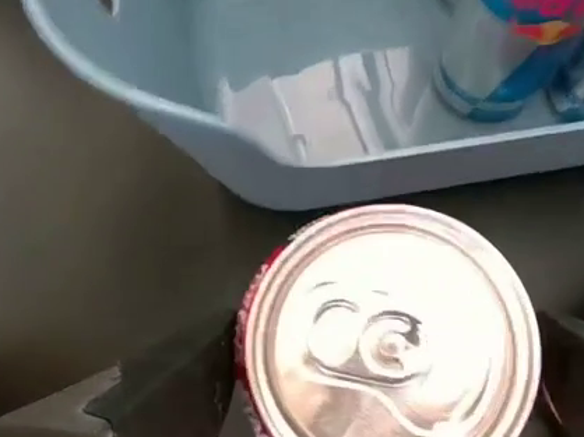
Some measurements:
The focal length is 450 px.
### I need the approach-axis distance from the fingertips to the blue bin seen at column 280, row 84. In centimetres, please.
15.0 centimetres more.

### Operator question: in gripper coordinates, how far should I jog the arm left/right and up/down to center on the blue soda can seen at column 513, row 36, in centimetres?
Move 5.4 centimetres right and 7.3 centimetres up.

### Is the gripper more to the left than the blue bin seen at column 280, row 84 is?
No.

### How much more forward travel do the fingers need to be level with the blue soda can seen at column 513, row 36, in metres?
About 0.092 metres, forward only.

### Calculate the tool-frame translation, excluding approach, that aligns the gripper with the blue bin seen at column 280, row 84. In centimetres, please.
It's 4.3 centimetres left and 5.6 centimetres up in the gripper's frame.

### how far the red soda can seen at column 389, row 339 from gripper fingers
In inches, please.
Around 1.1 inches, I'd say.

